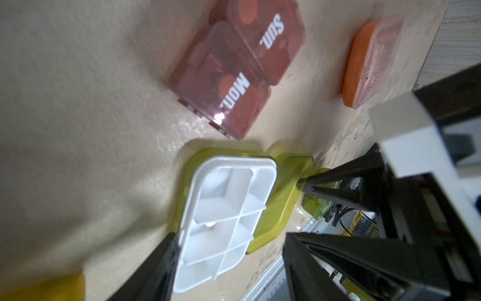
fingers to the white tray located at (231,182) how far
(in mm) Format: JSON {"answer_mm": 32}
